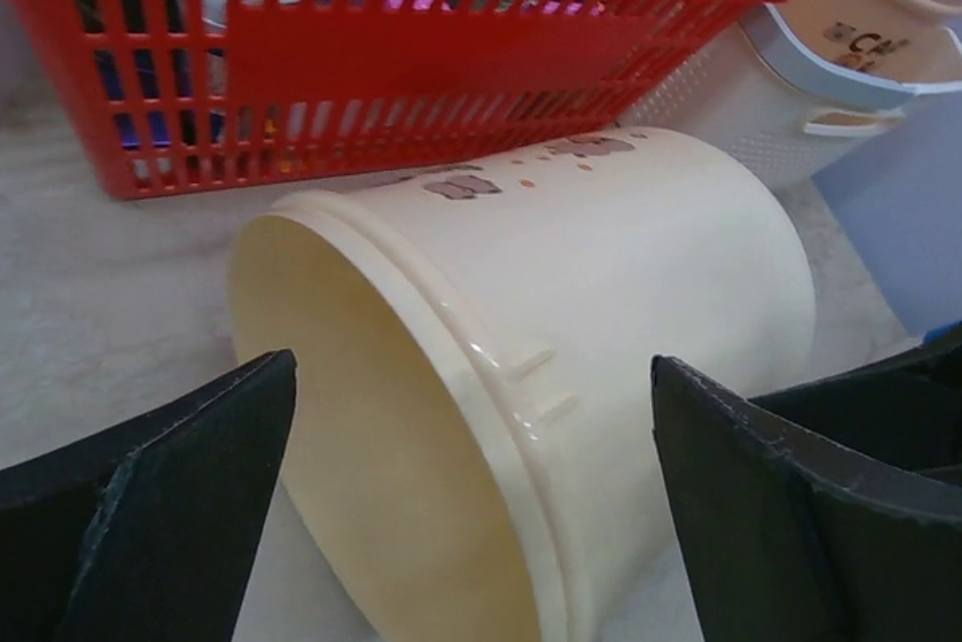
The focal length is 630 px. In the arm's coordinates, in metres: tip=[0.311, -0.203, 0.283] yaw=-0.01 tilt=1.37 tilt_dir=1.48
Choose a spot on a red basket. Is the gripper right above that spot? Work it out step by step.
Red basket: pixel (475, 47)
Where the gripper would land: (316, 515)
Error right in the picture ~ 0.033 m
Error up in the picture ~ 0.229 m
Picture right, in the arm's axes = (cos(yaw), sin(yaw)) = (cos(-0.01), sin(-0.01)) = (1.000, -0.010)
Picture up, in the arm's axes = (-sin(yaw), cos(yaw)) = (0.010, 1.000)
Move = error right * picture right + error up * picture up = 0.033 * (1.000, -0.010) + 0.229 * (0.010, 1.000) = (0.035, 0.229) m
Target = tip + move = (0.311, -0.203) + (0.035, 0.229) = (0.346, 0.026) m
Length of the move = sqrt(0.035**2 + 0.229**2) = 0.232 m
Lined up (within 0.02 m)? 0.232 >= 0.02, so no
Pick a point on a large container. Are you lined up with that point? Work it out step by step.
Large container: pixel (475, 377)
Where the gripper would land: (316, 515)
Error right in the picture ~ 0.011 m
Error up in the picture ~ 0.008 m
Picture right, in the arm's axes = (cos(yaw), sin(yaw)) = (cos(-0.01), sin(-0.01)) = (1.000, -0.010)
Picture up, in the arm's axes = (-sin(yaw), cos(yaw)) = (0.010, 1.000)
Move = error right * picture right + error up * picture up = 0.011 * (1.000, -0.010) + 0.008 * (0.010, 1.000) = (0.011, 0.008) m
Target = tip + move = (0.311, -0.203) + (0.011, 0.008) = (0.322, -0.195) m
Length of the move = sqrt(0.011**2 + 0.008**2) = 0.014 m
Lined up (within 0.02 m)? 0.014 < 0.02, so yes
